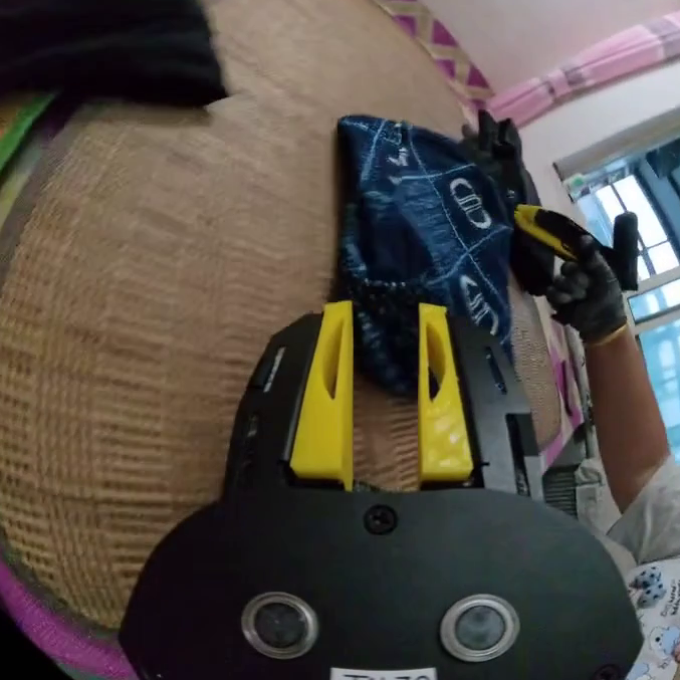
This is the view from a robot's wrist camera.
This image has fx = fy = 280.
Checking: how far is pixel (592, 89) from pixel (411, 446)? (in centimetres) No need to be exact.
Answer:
231 centimetres
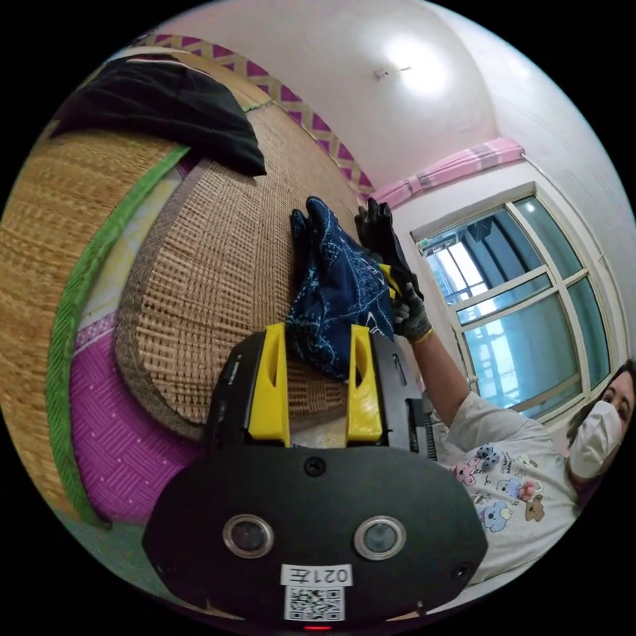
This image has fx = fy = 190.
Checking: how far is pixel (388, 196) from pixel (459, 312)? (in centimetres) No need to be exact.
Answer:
142 centimetres
